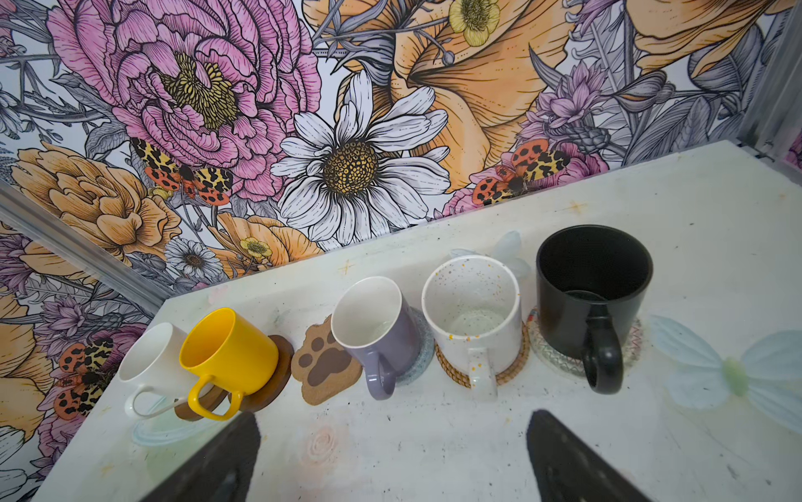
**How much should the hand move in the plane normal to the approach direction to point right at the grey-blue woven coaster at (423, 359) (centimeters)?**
4.1 centimeters right; 16.5 centimeters down

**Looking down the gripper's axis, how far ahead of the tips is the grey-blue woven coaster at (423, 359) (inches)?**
7.8 inches

